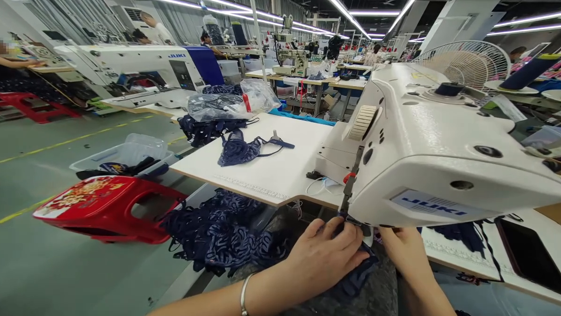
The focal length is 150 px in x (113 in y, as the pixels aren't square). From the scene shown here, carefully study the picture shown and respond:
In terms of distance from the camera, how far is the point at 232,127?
73.7 centimetres

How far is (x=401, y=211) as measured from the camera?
0.116 m

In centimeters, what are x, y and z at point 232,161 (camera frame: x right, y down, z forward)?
(-16.8, 1.9, 56.6)

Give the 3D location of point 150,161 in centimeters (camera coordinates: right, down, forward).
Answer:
(-107.7, 3.9, 142.7)

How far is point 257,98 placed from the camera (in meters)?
0.840

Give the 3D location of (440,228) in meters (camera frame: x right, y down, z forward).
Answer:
(0.415, 0.242, 0.329)

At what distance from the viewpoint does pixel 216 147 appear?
0.641m

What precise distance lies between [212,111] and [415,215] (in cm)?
77.2

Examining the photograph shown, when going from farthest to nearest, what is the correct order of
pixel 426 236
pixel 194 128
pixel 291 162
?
pixel 194 128, pixel 291 162, pixel 426 236

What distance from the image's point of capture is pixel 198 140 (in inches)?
31.41

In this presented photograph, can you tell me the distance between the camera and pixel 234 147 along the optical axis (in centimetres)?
59.3

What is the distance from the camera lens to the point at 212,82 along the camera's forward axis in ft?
3.508

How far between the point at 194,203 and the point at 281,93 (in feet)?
11.986

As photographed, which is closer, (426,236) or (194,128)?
(426,236)

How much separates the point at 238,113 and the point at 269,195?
573mm

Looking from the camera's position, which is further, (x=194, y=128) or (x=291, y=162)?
(x=194, y=128)

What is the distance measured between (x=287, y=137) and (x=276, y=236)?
1.635ft

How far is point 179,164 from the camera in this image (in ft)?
1.969

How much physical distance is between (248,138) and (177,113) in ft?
1.924

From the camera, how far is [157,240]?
110.3 cm

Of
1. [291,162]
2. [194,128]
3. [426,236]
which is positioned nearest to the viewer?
[426,236]

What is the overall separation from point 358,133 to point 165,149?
168.0cm

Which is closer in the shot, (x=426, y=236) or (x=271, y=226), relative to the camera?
(x=426, y=236)
